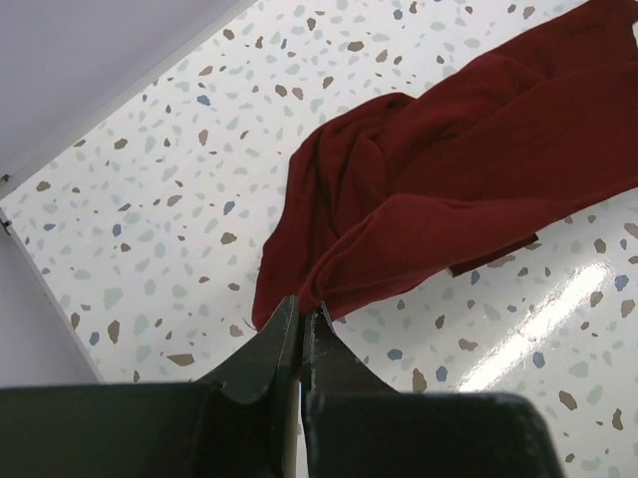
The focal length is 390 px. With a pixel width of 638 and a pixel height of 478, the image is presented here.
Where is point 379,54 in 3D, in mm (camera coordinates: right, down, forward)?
(69, -241, 495)

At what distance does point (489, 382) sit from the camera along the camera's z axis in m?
0.40

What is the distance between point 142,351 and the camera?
444mm

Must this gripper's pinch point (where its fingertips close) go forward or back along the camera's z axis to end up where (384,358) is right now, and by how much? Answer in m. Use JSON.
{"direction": "forward", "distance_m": 0.266}

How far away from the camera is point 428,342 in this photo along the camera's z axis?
1.357 ft

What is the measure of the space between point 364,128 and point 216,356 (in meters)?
0.30

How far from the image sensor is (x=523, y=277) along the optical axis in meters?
0.42

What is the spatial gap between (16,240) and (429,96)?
54.3 centimetres

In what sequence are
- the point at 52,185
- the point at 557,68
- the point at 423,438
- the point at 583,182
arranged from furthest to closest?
the point at 52,185
the point at 557,68
the point at 583,182
the point at 423,438

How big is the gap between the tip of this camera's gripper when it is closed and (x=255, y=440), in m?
0.10

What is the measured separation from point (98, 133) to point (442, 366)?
20.43 inches

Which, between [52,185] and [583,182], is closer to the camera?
[583,182]

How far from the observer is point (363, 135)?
432 mm

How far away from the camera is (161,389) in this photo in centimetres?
3.3

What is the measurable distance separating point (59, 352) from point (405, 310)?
0.40 m

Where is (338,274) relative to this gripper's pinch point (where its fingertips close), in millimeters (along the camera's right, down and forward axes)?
(13, -12, -4)

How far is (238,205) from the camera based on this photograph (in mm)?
470

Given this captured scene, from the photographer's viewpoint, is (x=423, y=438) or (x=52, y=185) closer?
(x=423, y=438)

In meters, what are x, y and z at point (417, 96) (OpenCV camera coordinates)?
(0.113, -0.180, 0.477)

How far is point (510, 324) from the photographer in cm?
40.8

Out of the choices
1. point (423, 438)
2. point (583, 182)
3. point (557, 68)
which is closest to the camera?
point (423, 438)

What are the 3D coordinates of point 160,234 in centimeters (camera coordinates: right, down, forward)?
(-20.1, -0.9, 47.3)

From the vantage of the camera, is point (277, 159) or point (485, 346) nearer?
point (485, 346)

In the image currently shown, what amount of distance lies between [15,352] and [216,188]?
276 mm

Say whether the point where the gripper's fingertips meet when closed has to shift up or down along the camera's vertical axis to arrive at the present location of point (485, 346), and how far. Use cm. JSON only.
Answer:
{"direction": "down", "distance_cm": 8.5}

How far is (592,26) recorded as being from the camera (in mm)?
462

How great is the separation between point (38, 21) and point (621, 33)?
664 mm
